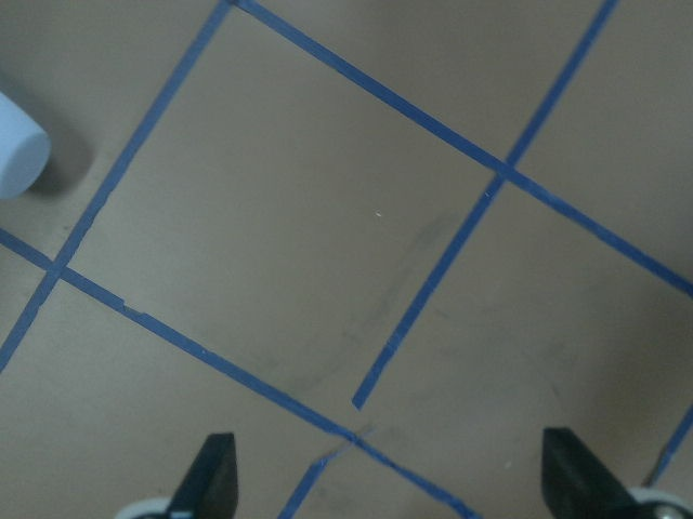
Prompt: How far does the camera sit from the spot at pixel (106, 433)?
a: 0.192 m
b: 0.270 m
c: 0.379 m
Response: c

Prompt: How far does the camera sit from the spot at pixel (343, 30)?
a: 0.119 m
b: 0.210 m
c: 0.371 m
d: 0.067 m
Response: c

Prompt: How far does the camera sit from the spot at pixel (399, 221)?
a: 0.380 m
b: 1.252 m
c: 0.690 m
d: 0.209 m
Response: a

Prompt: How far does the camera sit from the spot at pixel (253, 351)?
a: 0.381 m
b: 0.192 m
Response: a

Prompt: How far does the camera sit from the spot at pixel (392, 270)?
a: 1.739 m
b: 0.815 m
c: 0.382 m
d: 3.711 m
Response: c

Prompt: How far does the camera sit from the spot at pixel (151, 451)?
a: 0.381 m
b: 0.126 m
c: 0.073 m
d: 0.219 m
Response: a

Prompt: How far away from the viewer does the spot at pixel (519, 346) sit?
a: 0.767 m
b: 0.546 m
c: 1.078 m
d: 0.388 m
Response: d

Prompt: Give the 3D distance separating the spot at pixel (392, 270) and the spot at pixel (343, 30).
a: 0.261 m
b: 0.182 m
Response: b

